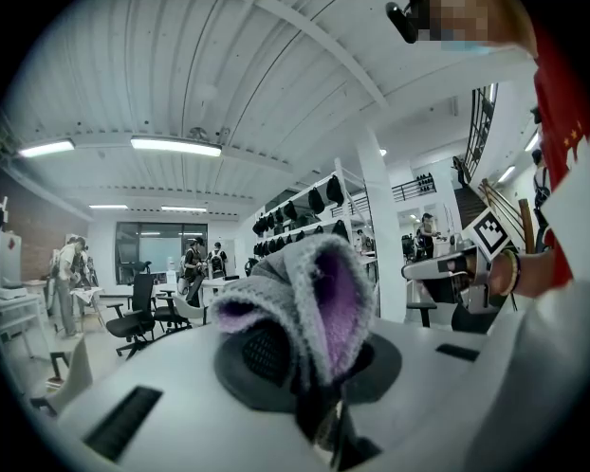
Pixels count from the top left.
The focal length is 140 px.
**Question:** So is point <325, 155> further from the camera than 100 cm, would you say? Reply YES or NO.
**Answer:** YES

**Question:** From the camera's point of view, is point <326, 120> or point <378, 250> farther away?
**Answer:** point <326, 120>

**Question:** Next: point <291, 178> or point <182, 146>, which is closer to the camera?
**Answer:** point <182, 146>

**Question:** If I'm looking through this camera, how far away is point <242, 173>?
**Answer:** 287 cm

